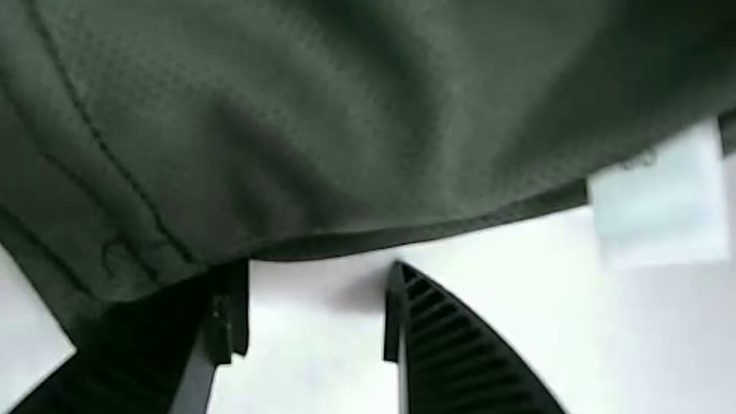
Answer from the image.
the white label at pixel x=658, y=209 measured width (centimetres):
2.1
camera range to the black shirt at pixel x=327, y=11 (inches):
3.9
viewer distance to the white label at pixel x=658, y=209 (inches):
4.5
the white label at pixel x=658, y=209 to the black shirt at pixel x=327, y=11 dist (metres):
0.064
